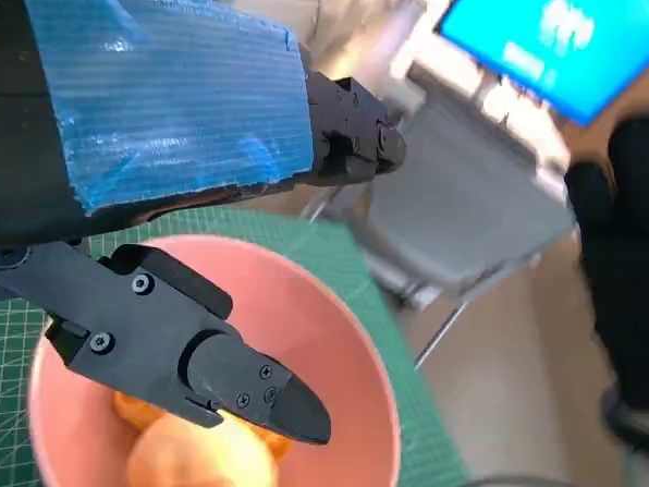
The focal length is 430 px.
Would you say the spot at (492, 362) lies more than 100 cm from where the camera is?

yes

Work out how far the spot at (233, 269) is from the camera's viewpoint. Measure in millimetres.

approximately 296 mm

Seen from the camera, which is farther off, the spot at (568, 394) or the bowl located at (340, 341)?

the spot at (568, 394)

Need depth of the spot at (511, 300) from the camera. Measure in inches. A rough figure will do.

approximately 84 in

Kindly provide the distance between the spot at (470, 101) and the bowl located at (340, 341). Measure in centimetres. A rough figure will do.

approximately 94 cm

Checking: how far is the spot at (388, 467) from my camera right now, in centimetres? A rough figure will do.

approximately 24 cm

